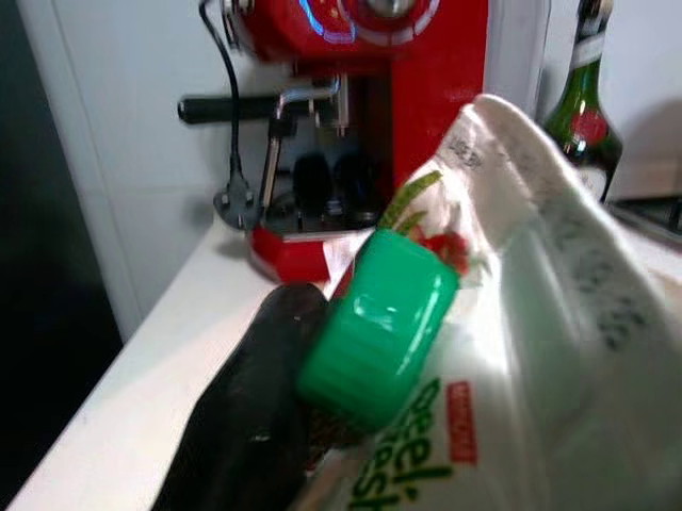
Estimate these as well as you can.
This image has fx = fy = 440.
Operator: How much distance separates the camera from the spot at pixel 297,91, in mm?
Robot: 355 millimeters.
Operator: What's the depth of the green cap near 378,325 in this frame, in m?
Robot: 0.065 meters.
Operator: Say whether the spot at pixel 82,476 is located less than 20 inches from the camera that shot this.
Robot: Yep.
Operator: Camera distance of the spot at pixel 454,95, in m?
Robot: 0.325 meters.
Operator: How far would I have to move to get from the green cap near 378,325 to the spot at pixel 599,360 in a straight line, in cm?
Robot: 3.8 centimeters.
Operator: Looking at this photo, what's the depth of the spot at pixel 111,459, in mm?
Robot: 214 millimeters.
